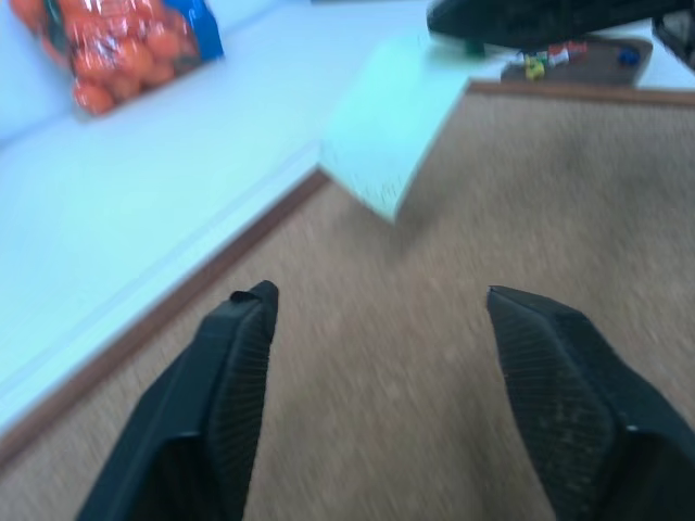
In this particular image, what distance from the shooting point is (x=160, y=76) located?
53.0cm

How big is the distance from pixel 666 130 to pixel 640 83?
0.08 metres

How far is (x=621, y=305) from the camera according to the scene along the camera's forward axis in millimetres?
161

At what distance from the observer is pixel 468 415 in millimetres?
143

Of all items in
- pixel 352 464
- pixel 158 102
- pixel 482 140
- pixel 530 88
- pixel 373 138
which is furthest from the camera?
pixel 158 102

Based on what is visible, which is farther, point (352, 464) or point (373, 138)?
point (373, 138)

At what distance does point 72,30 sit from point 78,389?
0.47 meters

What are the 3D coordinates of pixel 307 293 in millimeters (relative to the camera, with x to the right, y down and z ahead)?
(-20, 14, 204)

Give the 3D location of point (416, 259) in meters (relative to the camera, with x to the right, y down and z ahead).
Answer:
(0.032, -0.002, 0.205)

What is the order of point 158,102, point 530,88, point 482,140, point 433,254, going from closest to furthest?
1. point 433,254
2. point 482,140
3. point 530,88
4. point 158,102

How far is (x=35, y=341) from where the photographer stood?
0.24 meters

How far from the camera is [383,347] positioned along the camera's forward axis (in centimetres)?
17.1

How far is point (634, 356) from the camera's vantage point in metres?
0.14

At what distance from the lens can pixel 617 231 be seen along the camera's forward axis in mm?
189

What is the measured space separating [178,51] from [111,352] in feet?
1.54

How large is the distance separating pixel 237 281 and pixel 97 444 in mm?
93

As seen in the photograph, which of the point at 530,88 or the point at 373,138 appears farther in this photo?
the point at 530,88

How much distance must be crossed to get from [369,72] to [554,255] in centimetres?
11.1

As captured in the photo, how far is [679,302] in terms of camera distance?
0.514 feet

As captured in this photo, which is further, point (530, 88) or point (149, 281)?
point (530, 88)

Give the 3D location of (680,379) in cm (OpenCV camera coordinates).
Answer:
(10.6, 3.7, 13.6)

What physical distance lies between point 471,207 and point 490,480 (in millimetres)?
137

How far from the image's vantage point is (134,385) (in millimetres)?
186
